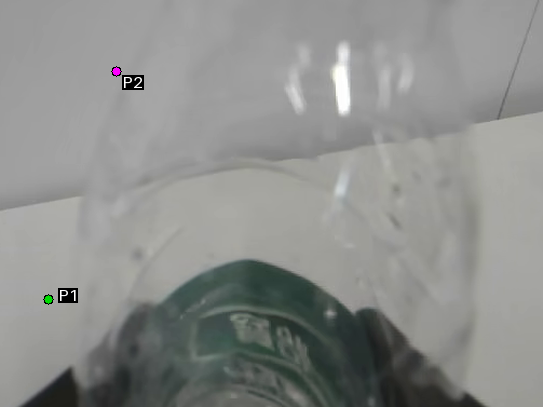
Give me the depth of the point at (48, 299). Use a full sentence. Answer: The depth of the point at (48, 299) is 8.3 in.
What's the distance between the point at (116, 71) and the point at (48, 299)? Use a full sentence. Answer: The point at (116, 71) and the point at (48, 299) sit about 4.6 in from each other.
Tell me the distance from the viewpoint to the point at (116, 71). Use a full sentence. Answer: The camera depth at the point at (116, 71) is 10.4 in.
